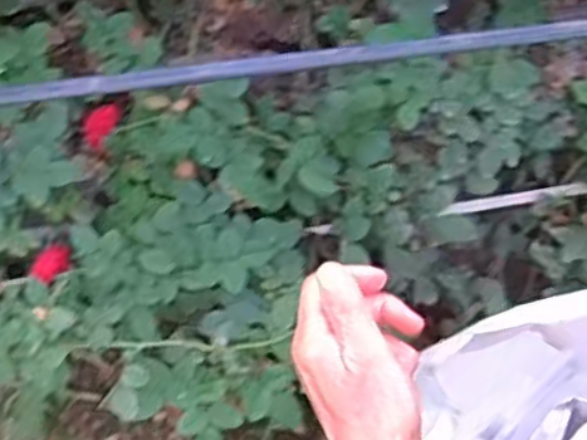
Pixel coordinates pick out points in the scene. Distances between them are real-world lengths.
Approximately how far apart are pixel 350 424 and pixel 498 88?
80.5 cm

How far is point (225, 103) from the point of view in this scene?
105.6 centimetres

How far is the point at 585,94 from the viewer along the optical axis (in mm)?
1218

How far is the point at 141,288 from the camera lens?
0.99 meters

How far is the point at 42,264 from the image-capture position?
1.08m

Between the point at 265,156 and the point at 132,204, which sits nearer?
the point at 265,156

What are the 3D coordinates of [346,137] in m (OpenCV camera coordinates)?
(0.063, -0.099, 1.041)

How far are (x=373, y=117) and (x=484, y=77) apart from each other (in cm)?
19.3

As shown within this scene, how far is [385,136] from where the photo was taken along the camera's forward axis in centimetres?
109.2

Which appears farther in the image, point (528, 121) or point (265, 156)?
point (528, 121)

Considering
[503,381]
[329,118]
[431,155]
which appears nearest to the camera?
[503,381]

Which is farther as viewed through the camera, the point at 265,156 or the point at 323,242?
the point at 323,242

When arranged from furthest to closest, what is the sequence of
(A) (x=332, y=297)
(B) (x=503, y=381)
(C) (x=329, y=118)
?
(C) (x=329, y=118)
(B) (x=503, y=381)
(A) (x=332, y=297)

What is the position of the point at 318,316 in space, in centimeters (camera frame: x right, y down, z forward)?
(1.3, 5.1, 45.4)

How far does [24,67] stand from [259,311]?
0.41m

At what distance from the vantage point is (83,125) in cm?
112.2

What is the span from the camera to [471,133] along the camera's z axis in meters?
1.16

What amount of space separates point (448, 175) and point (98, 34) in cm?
50.1

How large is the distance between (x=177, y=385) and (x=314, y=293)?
0.55 m

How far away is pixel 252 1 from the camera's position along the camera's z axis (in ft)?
4.09

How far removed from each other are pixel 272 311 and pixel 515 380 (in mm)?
323

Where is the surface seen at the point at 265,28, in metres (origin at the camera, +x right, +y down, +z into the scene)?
(-0.041, -0.284, 1.269)

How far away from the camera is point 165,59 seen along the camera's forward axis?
1.15m
